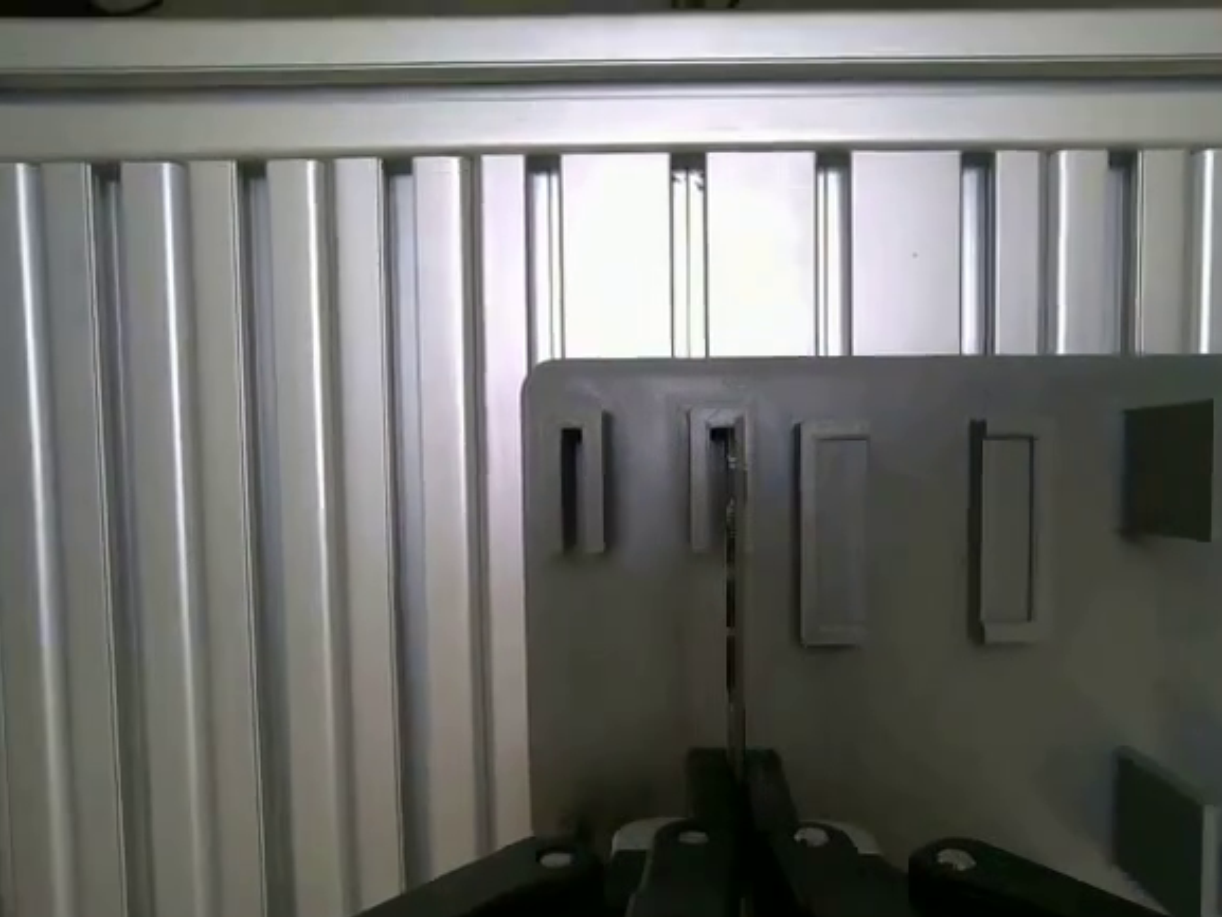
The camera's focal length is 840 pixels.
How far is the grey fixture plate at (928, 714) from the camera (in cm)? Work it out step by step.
Real size ≈ 13.5 cm
Edges: (906, 358), (906, 854)
Size in the image = 854 - 358 = 496 px
Distance from the camera = focal length * real size / size in the image = 840 * 13.5 / 496 = 22.9 cm
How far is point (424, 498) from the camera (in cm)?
23.1
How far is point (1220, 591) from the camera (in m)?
0.225
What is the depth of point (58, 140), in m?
0.226
